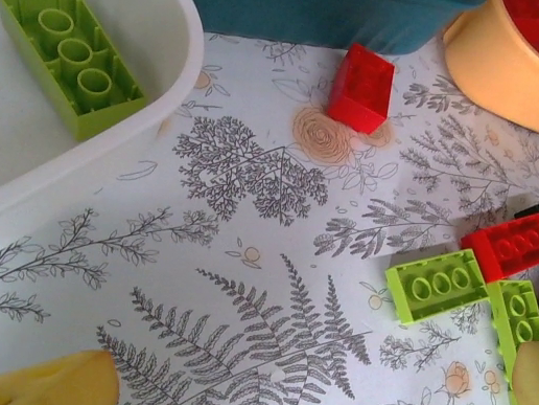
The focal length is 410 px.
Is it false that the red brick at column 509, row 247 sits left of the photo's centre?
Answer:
yes
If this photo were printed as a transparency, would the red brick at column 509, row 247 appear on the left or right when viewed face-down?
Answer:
left
